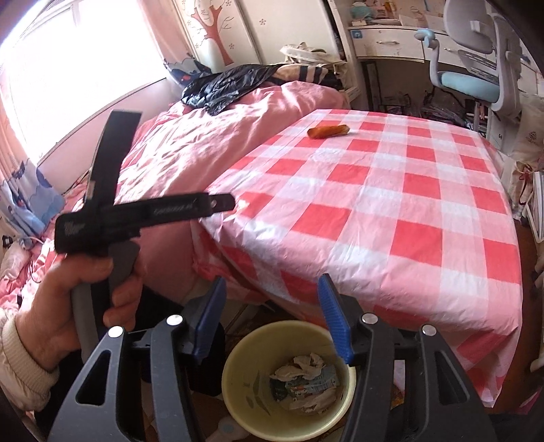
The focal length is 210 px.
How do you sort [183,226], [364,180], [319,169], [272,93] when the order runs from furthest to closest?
1. [272,93]
2. [183,226]
3. [319,169]
4. [364,180]

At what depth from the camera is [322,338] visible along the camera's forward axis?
30.7 centimetres

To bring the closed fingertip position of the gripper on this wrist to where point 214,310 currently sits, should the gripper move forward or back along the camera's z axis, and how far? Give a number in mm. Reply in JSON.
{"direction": "back", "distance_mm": 36}

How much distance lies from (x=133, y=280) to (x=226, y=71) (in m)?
1.336

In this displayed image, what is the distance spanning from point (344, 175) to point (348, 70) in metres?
1.036

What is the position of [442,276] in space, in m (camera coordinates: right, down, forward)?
(0.153, 0.043, 0.137)

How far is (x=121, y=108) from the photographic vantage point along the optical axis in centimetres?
103.7

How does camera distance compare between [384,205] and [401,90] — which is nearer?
[384,205]

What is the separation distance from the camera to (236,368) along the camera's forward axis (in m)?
0.309

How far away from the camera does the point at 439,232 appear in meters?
0.171

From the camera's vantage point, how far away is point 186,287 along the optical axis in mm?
380

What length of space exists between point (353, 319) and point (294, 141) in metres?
0.422

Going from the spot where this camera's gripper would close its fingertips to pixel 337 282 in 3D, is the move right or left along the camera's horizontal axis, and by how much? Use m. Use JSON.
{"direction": "right", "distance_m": 0.060}

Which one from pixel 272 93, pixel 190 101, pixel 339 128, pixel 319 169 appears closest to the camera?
pixel 319 169

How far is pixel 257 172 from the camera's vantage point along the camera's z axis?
36.4cm

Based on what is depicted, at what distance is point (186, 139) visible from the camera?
52.3 cm

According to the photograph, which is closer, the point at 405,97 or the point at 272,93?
the point at 272,93

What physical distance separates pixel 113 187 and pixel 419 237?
0.274 m

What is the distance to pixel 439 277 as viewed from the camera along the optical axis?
0.455 ft

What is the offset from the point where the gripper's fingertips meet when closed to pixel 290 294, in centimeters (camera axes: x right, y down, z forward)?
(2.3, 4.9, 13.5)

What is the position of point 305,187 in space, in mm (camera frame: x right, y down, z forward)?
(49, -59, 295)

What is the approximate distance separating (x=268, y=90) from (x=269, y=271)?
71.2cm

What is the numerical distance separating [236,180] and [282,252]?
7.47 inches

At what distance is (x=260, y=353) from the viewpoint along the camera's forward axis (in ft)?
1.178

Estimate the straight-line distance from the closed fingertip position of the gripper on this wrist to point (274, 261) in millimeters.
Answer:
107

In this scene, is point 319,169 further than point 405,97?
No

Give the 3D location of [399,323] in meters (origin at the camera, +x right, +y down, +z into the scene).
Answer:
(0.121, 0.090, 0.157)
